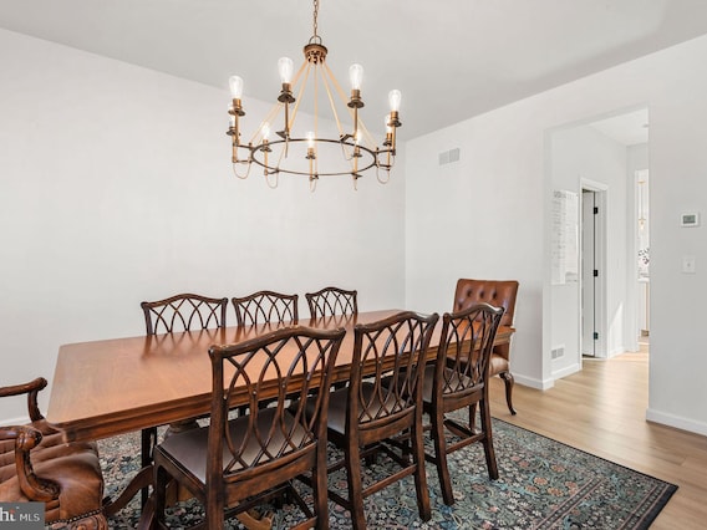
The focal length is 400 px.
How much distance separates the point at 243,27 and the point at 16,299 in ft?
7.76

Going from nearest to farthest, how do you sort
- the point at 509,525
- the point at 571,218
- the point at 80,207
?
the point at 509,525 < the point at 80,207 < the point at 571,218

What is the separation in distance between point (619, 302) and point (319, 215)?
3866 millimetres

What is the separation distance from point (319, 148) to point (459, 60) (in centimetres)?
170

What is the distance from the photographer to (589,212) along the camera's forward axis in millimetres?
4813

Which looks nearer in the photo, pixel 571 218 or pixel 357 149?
pixel 357 149

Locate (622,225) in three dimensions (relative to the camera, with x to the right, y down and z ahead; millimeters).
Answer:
(3385, -492, 4964)

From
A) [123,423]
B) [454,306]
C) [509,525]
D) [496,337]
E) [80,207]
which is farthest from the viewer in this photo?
[454,306]

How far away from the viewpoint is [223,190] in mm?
3564

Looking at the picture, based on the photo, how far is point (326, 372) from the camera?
1.46 m

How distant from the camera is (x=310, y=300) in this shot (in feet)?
9.89

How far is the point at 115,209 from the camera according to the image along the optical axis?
3.06 metres

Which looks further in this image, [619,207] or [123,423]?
[619,207]

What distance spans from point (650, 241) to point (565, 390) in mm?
1500

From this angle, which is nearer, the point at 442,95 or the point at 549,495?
the point at 549,495

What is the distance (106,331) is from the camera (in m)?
3.03

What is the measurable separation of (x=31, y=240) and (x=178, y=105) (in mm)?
1505

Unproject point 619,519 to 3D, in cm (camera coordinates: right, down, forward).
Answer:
(121, 116, 179)

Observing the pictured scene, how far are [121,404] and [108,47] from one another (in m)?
2.77

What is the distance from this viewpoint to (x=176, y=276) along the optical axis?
10.9 ft

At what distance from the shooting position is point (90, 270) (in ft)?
9.71

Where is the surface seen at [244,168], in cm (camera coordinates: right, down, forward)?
(-101, -89, 369)

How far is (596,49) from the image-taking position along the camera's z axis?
2785mm
